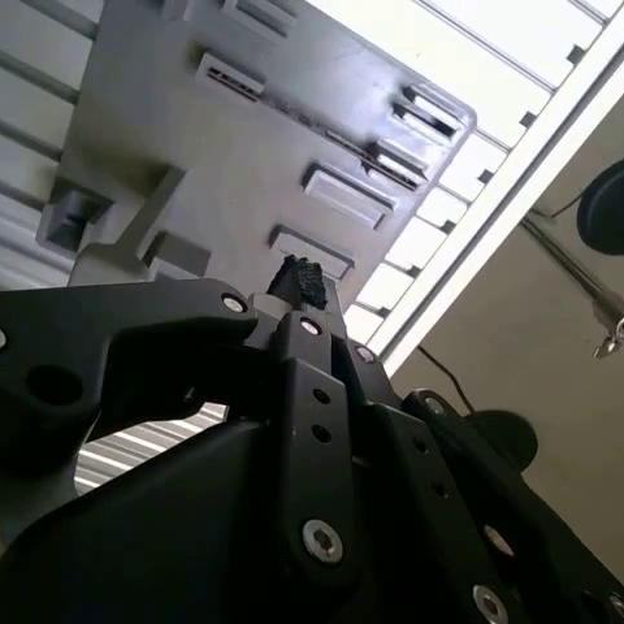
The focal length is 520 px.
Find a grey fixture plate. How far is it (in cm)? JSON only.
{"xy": [150, 116], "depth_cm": 30.7}
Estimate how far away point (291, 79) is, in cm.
29.3
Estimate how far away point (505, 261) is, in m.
1.23
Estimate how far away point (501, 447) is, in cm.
159.1
